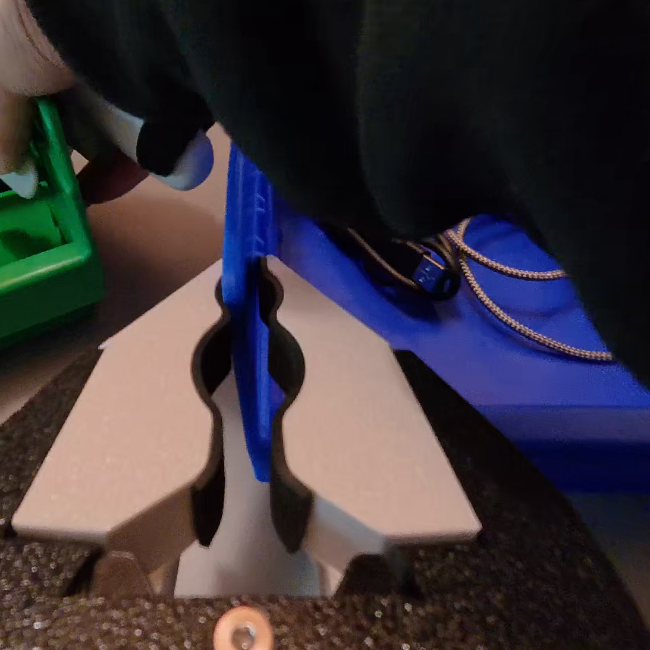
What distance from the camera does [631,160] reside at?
51 mm

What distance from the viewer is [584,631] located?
6.1 cm

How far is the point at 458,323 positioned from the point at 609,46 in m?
0.19

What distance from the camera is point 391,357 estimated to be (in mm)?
99

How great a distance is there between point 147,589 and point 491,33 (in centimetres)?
7.2

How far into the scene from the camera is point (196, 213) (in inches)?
11.16

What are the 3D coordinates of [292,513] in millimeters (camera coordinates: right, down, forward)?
(-6, 28, 74)

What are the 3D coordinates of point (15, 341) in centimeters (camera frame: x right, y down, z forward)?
(-14.8, 0.8, 20.7)

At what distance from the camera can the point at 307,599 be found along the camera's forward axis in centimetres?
5.5

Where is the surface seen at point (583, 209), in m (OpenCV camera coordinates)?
(0.027, -0.013, 0.056)

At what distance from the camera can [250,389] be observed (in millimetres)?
135

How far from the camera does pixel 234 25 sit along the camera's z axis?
0.07 m

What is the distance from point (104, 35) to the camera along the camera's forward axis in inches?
4.11

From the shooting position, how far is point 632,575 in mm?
177
